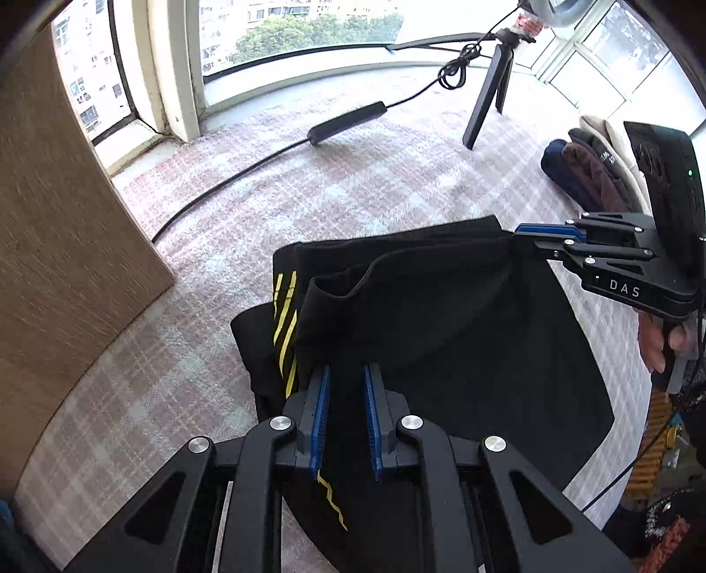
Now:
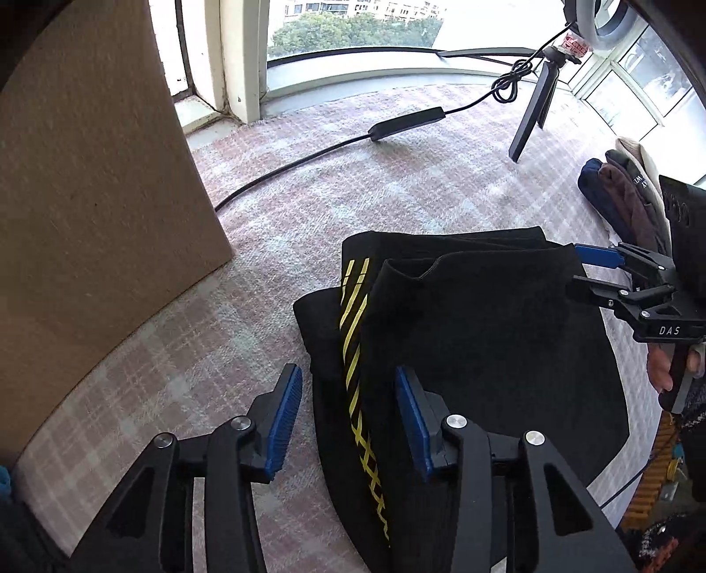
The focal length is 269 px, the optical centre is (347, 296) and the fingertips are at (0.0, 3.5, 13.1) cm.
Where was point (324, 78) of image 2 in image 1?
[267, 85]
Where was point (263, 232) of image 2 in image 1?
[202, 253]
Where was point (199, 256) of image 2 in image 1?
[142, 284]
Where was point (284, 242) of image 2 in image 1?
[222, 260]
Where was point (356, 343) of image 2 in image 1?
[291, 357]
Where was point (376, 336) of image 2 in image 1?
[310, 348]
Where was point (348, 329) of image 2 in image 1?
[282, 344]
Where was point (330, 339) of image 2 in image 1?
[263, 356]
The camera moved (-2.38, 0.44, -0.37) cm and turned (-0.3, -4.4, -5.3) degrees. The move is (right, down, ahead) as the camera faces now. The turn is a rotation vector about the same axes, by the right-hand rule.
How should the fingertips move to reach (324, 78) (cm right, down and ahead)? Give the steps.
Match in image 1: (267, 85)
Lens distortion: too large to triangulate
Depth ~ 20.4 cm
Right of the camera ~ -2.3 cm
Down from the camera ~ -21.9 cm
From the fingertips = (right, down, depth) - fingertips = (-2.3, -21.9, 20.4) - (0.0, 3.5, 13.1) = (-2.3, -25.4, 7.3) cm
Is that point where the fingertips would close? no
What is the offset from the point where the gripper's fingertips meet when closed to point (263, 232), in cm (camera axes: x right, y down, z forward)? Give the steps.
Match in image 1: (202, 253)
Lens distortion: too large to triangulate
Depth ~ 16.0 cm
Right of the camera ~ -5.3 cm
Down from the camera ~ -4.0 cm
From the fingertips = (right, down, depth) - fingertips = (-5.3, -4.0, 16.0) - (0.0, 3.5, 13.1) = (-5.3, -7.5, 2.9) cm
Is that point where the fingertips would close? no
